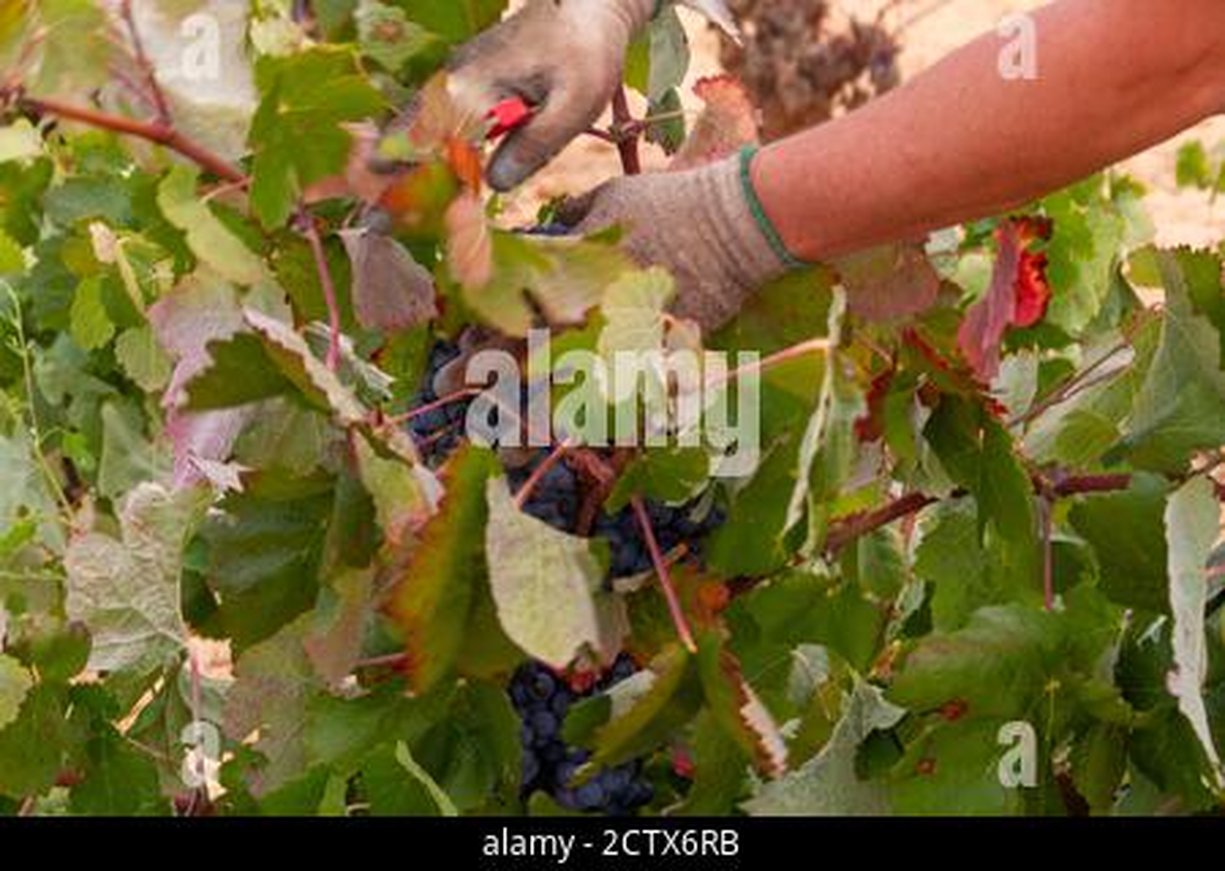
(1) dist the gloved hand at x=692, y=232 to the vine leaf at x=445, y=572 (feet)? Digits only.
Solution: 1.1
(2) Distance of the spot at x=401, y=717 relative to the vine stem at x=924, y=502 (feet)? Digits only.
Solution: 1.1
(3) camera to the vine stem at x=924, y=502 distance pls
(Unit: feet) Digits only.
Solution: 5.7
(4) Does the vine leaf at x=445, y=572 appear closer to the camera than the spot at x=864, y=197 in this picture? Answer yes or no.
Solution: Yes
(5) Is the gloved hand at x=692, y=232 out past 8 ft from the camera? Answer yes or no.
Solution: No
